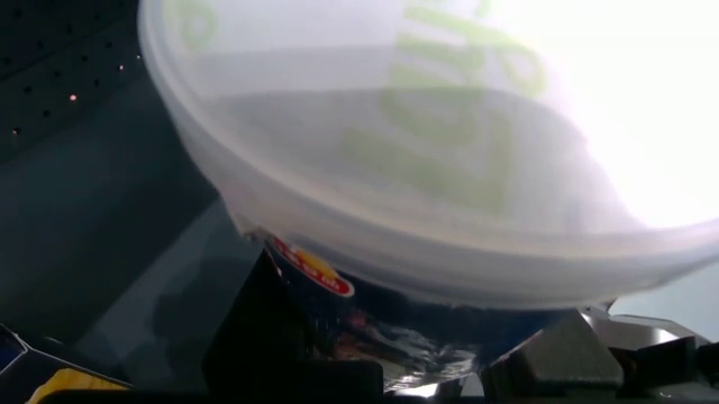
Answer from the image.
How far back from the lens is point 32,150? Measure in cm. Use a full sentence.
The distance from the camera to point 32,150 comes out to 29.6 cm.

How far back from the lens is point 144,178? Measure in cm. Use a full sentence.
The distance from the camera to point 144,178 comes out to 29.8 cm.

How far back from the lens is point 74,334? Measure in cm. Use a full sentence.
The distance from the camera to point 74,334 comes out to 22.9 cm.

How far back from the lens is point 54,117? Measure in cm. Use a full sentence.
The distance from the camera to point 54,117 comes out to 30.6 cm.

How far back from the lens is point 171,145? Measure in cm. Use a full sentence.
The distance from the camera to point 171,145 comes out to 32.0 cm.

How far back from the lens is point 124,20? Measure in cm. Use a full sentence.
The distance from the camera to point 124,20 comes out to 32.6 cm.

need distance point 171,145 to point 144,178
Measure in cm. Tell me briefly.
Point 171,145 and point 144,178 sit about 3.9 cm from each other.

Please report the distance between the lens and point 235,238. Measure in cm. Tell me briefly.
The camera sees point 235,238 at a depth of 28.2 cm.

